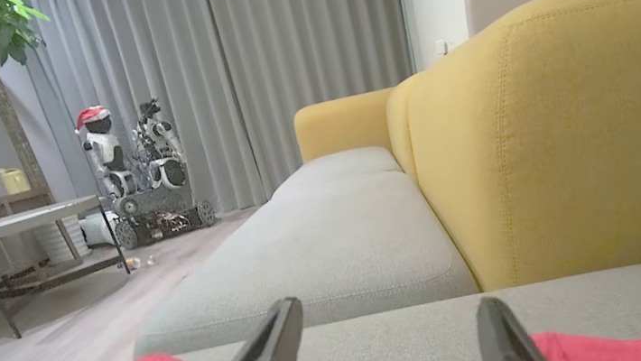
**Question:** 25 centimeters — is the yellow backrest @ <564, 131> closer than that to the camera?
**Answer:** No

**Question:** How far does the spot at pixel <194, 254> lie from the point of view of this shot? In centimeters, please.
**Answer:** Around 269.2 centimeters

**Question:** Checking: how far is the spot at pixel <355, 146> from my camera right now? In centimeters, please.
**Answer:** Around 295.7 centimeters

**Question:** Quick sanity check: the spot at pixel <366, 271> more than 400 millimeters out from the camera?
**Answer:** Yes

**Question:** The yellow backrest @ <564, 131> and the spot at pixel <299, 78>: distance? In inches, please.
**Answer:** Around 134.0 inches

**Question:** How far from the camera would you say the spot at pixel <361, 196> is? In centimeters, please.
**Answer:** Around 123.2 centimeters

